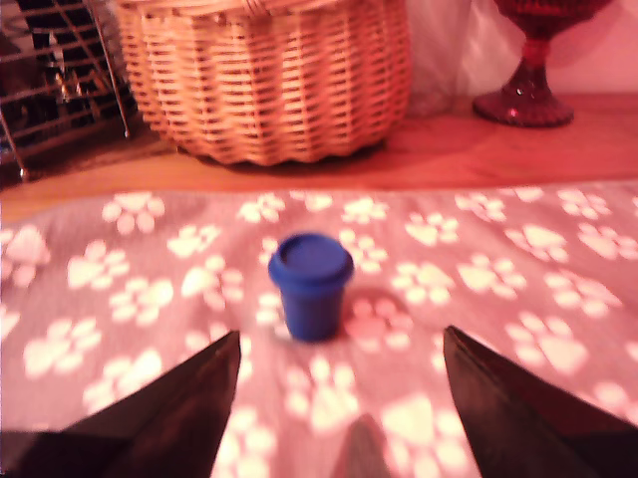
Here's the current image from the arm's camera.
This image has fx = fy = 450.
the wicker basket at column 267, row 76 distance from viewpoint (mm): 288
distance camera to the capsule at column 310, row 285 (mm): 178
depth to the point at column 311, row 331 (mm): 197
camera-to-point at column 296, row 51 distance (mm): 282
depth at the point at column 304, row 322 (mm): 193
